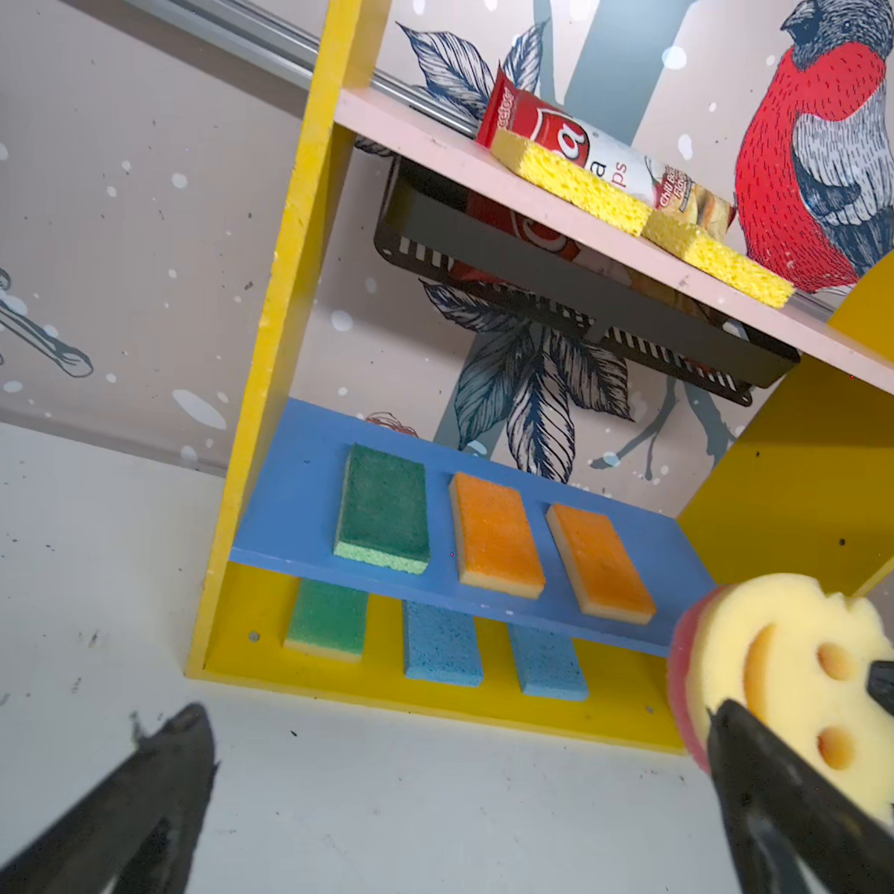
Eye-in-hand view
(1) The green sponge @ <326, 619> sits on which side of the fingers, left or right?
Solution: Going by the photo, left.
(2) Tell me the along-axis distance from the gripper's tips to the green sponge @ <326, 619>. No need to be exact.
Solution: Close to 28 cm.
